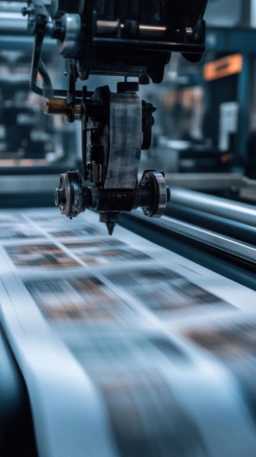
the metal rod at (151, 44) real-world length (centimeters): 14.5
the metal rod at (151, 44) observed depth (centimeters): 101.1
